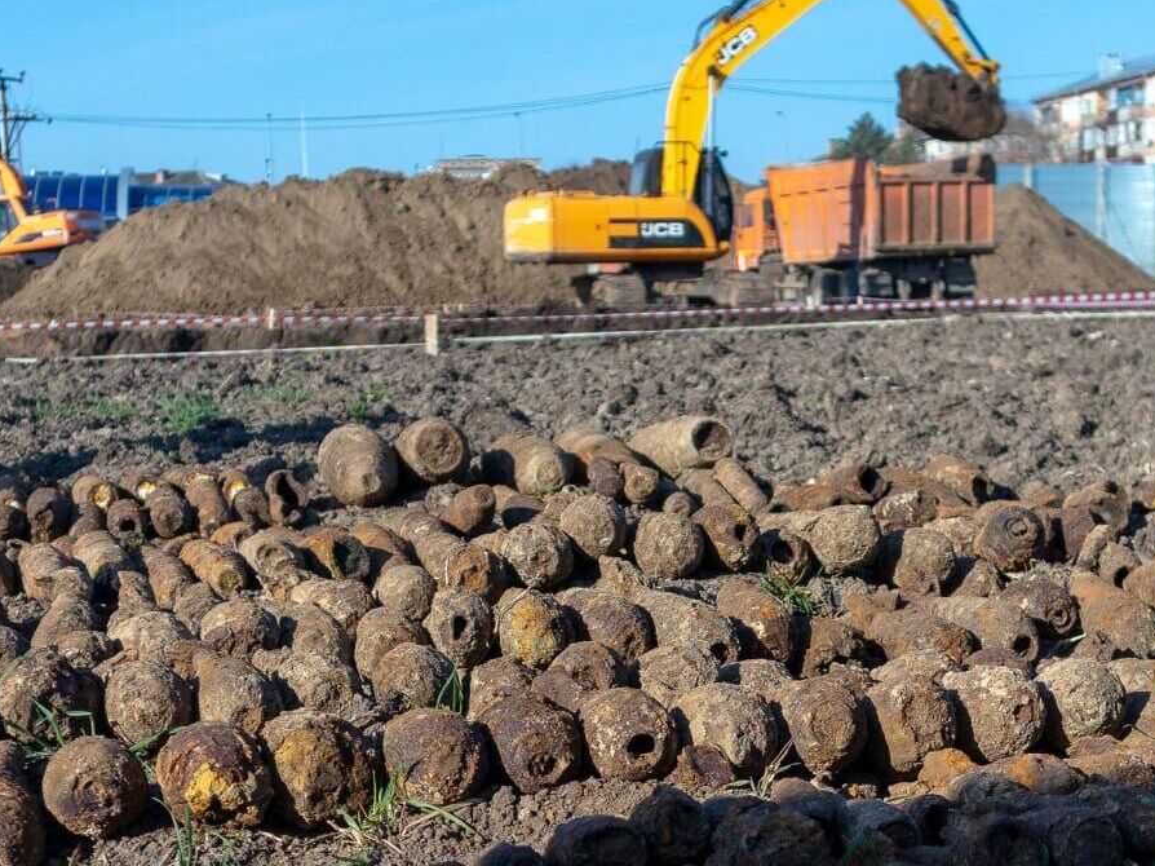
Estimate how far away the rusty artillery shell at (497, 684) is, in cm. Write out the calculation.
Endpoints: (467, 716), (534, 671)
Real span ≈ 23.0 cm
Span in pixels = sqrt((534 - 467)^2 + (716 - 671)^2) = 81 px
Focal length ≈ 1540 px
Distance = focal length * real span / span in pixels = 1540 * 23.0 / 81 = 437.3 cm
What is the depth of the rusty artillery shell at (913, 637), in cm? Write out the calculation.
Endpoints: (864, 631), (973, 636)
Real span ≈ 35.5 cm
Span in pixels = sqrt((973 - 864)^2 + (636 - 631)^2) = 109 px
Distance = focal length * real span / span in pixels = 1540 * 35.5 / 109 = 501.6 cm
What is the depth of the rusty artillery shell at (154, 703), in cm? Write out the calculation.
Endpoints: (103, 703), (193, 703)
Real span ≈ 24.5 cm
Span in pixels = 193 - 103 = 90 px
Distance = focal length * real span / span in pixels = 1540 * 24.5 / 90 = 419.2 cm
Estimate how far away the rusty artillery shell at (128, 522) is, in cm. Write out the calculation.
Endpoints: (106, 519), (148, 519)
Real span ≈ 18.0 cm
Span in pixels = 148 - 106 = 42 px
Distance = focal length * real span / span in pixels = 1540 * 18.0 / 42 = 660.0 cm
